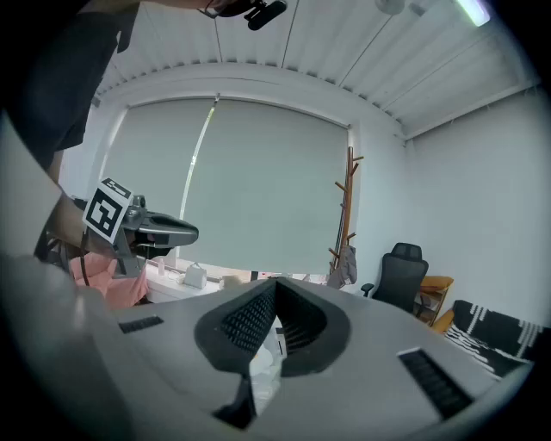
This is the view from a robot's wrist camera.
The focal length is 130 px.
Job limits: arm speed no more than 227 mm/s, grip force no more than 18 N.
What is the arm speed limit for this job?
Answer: 227 mm/s
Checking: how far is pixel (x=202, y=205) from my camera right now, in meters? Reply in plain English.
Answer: From the lens, pixel (x=202, y=205) is about 1.30 metres away.
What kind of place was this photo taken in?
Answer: An indoor room, like an office
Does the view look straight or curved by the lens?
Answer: Curved, like a fisheye lens
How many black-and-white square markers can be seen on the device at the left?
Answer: One large one, plus part of another
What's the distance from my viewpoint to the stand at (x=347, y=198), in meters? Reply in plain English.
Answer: Relative to the camera, the stand at (x=347, y=198) sits at a depth of 0.77 metres.
